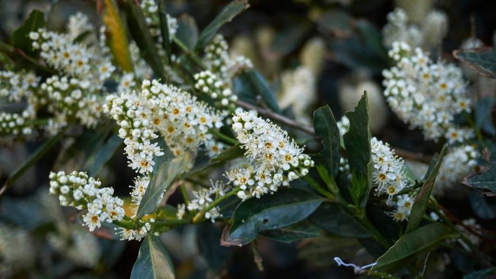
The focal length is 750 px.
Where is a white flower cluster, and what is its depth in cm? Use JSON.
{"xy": [427, 94], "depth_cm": 46.5}
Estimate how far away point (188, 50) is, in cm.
47.8
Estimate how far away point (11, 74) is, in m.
0.46
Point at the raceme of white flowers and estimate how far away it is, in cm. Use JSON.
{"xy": [163, 121], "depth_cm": 40.3}
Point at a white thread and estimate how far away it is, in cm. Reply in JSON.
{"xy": [354, 266], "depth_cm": 35.2}
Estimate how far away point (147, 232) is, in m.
0.37
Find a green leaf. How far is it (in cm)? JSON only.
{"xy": [359, 151], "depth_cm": 38.3}
